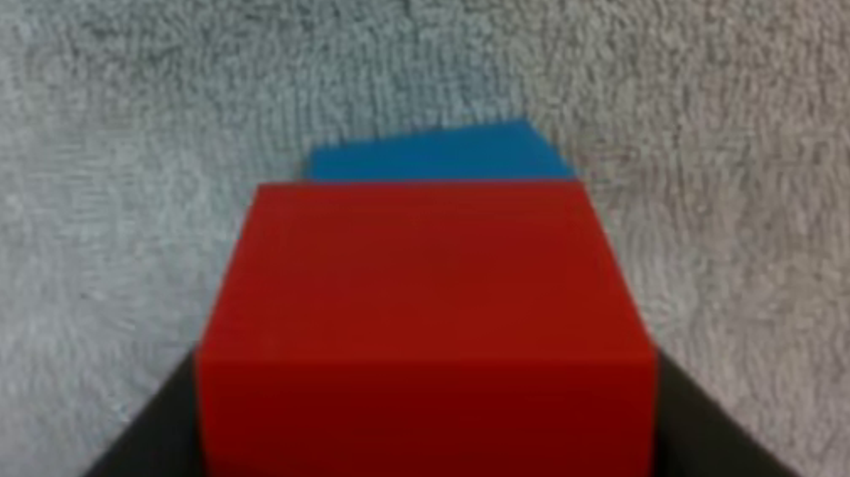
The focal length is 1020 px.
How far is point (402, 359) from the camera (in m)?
0.085
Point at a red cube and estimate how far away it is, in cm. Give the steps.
Location: (427, 334)
Endpoints: (203, 341), (648, 341)
Apparent span = 648 - 203 = 445 px
True span: about 3.8 cm
Distance from the camera = focal length * true span / apparent span = 1020 * 3.8 / 445 = 8.7 cm
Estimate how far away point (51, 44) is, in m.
0.172
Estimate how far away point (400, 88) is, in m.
0.177
